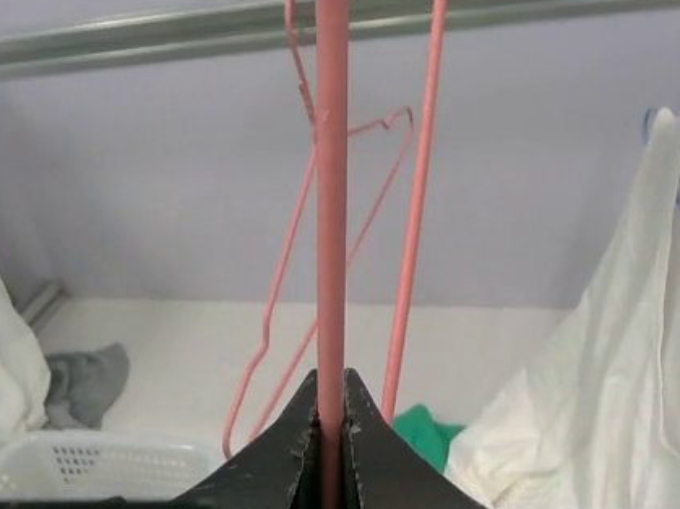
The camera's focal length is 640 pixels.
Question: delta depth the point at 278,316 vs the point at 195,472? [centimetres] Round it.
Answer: 32

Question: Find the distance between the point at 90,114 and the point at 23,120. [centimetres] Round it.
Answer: 11

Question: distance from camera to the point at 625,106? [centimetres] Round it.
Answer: 70

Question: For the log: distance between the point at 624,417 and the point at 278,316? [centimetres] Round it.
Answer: 56

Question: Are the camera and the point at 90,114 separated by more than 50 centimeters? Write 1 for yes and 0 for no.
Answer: 1

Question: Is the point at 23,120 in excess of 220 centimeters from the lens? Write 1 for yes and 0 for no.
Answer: 0

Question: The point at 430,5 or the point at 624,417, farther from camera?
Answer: point at 624,417

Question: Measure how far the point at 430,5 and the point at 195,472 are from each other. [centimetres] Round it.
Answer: 50

